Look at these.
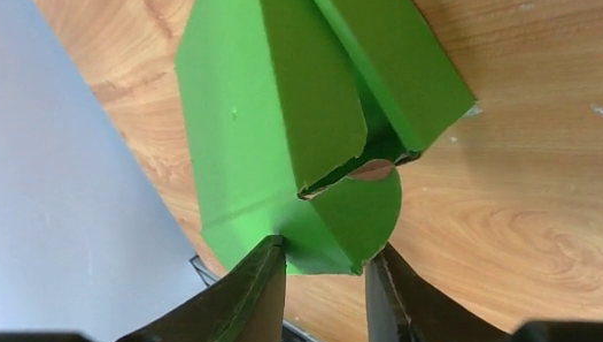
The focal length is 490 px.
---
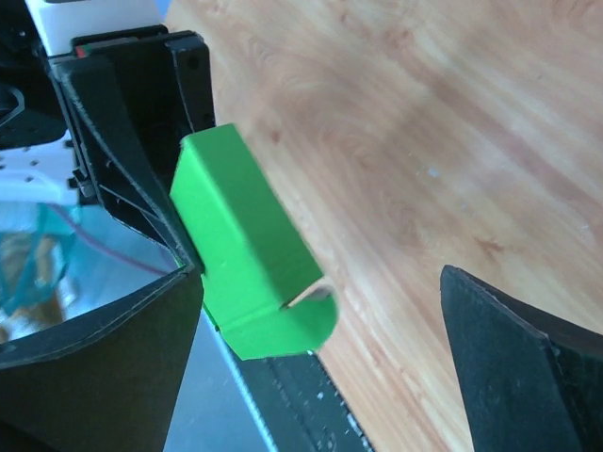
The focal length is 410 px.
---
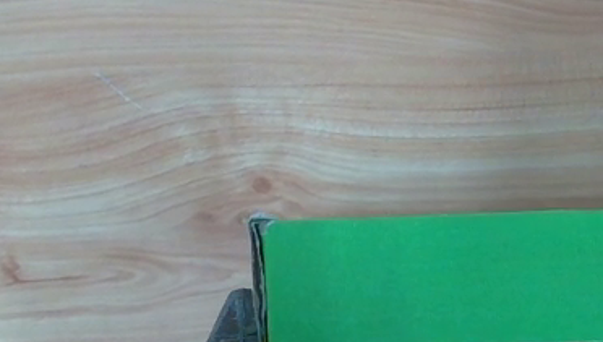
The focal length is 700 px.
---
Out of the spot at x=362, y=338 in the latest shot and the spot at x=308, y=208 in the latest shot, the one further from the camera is the spot at x=308, y=208 in the latest shot.
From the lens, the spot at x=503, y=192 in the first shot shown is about 14.9 cm away.
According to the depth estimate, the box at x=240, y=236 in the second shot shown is 16.5 cm from the camera.
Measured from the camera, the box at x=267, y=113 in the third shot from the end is 13.3 cm away.
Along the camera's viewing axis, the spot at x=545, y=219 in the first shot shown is 14.1 cm out.
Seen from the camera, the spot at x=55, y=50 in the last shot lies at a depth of 22.2 cm.
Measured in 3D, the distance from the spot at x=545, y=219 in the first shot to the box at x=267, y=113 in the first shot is 8.6 cm.
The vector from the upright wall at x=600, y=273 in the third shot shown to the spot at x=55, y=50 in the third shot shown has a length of 17.7 cm.
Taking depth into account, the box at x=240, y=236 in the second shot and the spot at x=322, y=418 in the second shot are 30.7 cm apart.
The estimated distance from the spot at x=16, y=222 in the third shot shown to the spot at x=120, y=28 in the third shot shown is 6.8 cm.
